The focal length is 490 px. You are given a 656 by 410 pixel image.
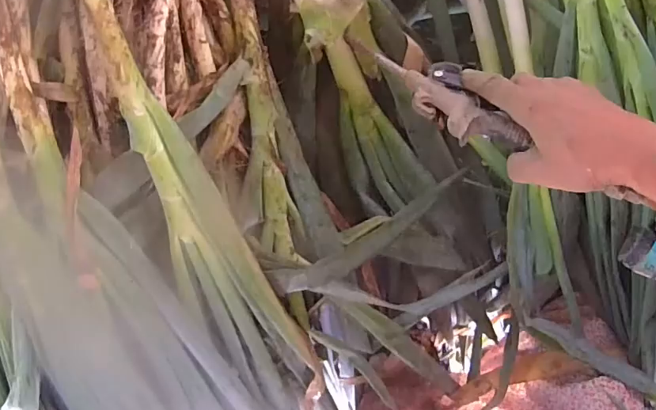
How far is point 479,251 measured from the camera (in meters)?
0.597

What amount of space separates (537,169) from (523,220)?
0.180m

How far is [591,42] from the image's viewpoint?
0.411 m

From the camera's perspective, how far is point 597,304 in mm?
530

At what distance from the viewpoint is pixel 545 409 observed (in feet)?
1.650

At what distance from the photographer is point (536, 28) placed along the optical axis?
0.495 m

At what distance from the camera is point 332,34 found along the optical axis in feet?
1.376

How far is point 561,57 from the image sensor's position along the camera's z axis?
45.2cm

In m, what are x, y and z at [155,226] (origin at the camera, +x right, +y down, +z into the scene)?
(-0.151, 0.019, 0.409)

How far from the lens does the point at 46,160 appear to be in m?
0.352

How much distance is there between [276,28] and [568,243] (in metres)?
0.411

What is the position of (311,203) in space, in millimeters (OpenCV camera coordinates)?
(-17, -2, 496)

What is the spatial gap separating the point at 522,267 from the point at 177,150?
1.206 feet

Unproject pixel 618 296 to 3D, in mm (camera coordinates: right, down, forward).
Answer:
(329, 102, 472)

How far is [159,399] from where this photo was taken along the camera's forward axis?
0.422 meters
